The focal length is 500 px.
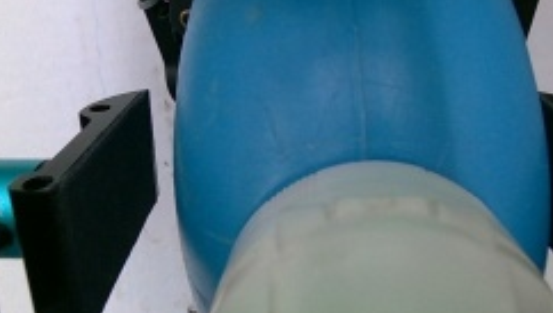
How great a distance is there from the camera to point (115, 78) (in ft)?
1.016

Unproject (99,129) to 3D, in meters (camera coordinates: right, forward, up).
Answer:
(-0.031, 0.087, 0.005)

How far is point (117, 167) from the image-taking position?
0.090m

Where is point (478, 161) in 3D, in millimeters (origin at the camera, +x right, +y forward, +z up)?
(26, 63, -1)

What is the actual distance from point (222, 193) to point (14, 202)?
0.029 meters

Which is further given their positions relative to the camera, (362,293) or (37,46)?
(37,46)

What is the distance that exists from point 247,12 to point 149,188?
0.055 meters

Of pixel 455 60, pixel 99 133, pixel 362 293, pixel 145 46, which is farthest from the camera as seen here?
pixel 145 46

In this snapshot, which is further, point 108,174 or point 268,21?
point 108,174

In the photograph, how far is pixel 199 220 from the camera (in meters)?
0.067

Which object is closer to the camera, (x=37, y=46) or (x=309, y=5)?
(x=309, y=5)

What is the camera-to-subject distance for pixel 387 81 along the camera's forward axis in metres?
0.062

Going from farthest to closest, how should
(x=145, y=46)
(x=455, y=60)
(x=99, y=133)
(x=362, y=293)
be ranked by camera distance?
(x=145, y=46)
(x=99, y=133)
(x=455, y=60)
(x=362, y=293)

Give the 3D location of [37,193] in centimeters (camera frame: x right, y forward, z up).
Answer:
(-3.3, 6.9, -0.5)

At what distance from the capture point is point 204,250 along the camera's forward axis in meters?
0.067

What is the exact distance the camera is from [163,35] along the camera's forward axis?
5.22 inches

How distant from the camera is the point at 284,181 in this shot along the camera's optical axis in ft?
0.203

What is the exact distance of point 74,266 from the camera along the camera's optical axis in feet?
0.244

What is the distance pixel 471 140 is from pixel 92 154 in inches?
2.22

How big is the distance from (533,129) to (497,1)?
0.019 m

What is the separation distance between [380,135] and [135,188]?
57mm

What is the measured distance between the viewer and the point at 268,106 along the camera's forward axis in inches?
2.50
